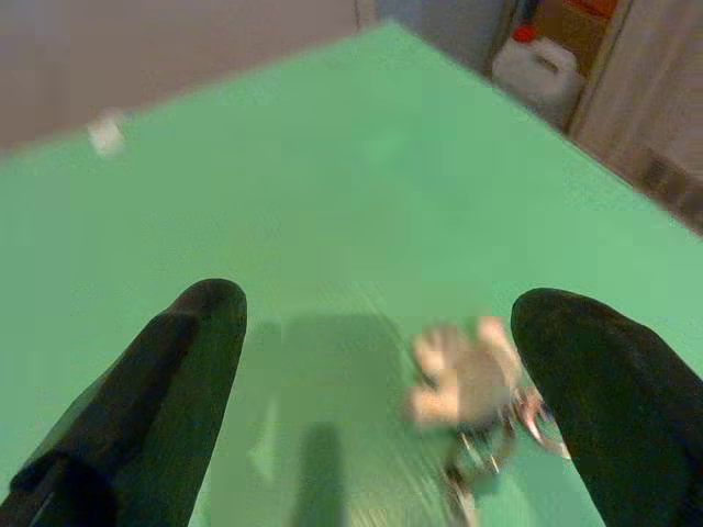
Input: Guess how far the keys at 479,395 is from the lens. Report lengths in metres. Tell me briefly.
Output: About 0.151 m from the camera.
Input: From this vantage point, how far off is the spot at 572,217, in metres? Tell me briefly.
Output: 0.218 m.
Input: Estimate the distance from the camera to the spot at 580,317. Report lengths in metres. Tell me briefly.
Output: Maybe 0.082 m.
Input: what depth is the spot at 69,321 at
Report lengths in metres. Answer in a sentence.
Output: Its depth is about 0.206 m.
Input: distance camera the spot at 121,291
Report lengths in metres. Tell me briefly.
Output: Looks like 0.214 m.
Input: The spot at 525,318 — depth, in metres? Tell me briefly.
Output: Approximately 0.100 m.
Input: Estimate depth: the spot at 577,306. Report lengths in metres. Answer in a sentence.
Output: I'd estimate 0.086 m.
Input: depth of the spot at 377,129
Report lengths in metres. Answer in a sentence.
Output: I'd say 0.270 m.
